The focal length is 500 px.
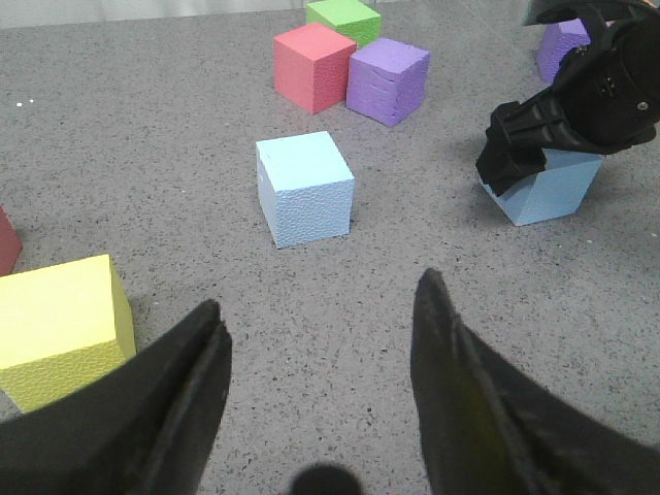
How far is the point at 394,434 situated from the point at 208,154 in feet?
0.98

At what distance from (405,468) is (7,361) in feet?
0.70

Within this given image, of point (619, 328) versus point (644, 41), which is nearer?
point (644, 41)

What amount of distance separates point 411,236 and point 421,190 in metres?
0.06

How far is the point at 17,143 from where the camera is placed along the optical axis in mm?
467

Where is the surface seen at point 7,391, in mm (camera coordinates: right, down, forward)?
(-166, 85, 261)

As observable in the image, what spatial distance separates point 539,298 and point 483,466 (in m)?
0.32

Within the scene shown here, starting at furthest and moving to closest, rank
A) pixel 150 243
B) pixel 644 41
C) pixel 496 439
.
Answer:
pixel 150 243
pixel 644 41
pixel 496 439

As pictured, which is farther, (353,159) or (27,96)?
(27,96)

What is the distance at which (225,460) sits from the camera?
0.922ft

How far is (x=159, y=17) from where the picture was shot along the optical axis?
668mm

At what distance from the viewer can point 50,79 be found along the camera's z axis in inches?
21.53

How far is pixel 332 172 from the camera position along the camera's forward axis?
36.8cm

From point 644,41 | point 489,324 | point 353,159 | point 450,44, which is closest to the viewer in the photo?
point 644,41

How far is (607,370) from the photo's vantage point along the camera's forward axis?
33.2cm

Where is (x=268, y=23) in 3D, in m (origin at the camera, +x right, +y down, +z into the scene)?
(-0.082, -0.267, 0.672)

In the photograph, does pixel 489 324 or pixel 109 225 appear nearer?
pixel 489 324

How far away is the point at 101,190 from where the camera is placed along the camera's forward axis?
429mm

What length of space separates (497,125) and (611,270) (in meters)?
0.14

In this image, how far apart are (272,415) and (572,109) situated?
27.4 centimetres

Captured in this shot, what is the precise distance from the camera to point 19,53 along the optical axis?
584mm

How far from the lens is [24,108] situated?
1.664 ft

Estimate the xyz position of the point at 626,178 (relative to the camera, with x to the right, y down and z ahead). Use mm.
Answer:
(274, -42, 473)
